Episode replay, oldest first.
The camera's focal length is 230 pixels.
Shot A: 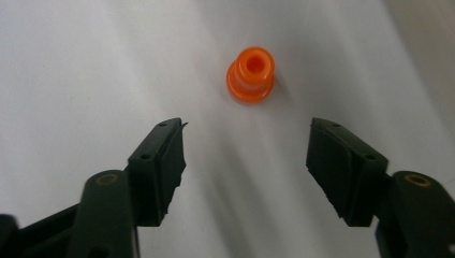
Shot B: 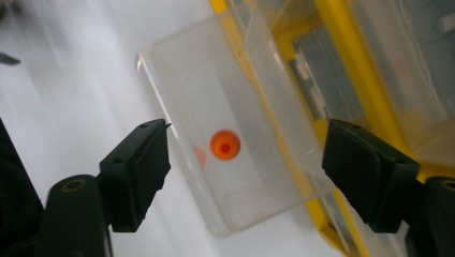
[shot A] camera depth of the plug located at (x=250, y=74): 10.3 cm
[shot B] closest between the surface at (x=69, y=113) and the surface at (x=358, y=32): the surface at (x=358, y=32)
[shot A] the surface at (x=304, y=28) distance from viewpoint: 14.4 cm
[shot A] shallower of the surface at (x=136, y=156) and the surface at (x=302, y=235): the surface at (x=136, y=156)
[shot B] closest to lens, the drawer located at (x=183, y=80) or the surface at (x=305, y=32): the surface at (x=305, y=32)
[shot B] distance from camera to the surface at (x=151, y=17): 32.1 cm
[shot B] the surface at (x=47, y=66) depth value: 31.1 cm
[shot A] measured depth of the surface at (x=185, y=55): 14.2 cm
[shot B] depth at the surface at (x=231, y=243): 33.3 cm
